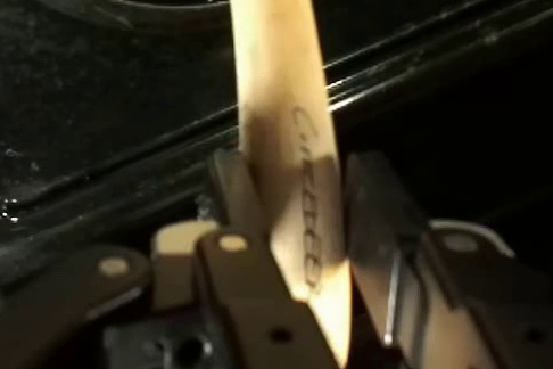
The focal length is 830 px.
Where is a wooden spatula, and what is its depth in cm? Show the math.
Pixel: (287, 132)
Edges: (235, 47), (317, 34)
Apparent size = sqrt((317 - 235)^2 + (47 - 34)^2) = 83 px
Real size: about 1.6 cm
Depth = focal length * real size / apparent size = 830 * 1.6 / 83 = 16.0 cm
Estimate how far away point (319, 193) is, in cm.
16.2
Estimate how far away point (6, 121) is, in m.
0.35
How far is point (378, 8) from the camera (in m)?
0.38
